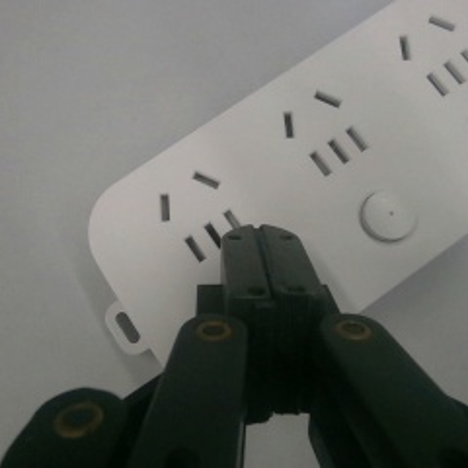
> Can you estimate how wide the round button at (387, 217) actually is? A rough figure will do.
14 millimeters.
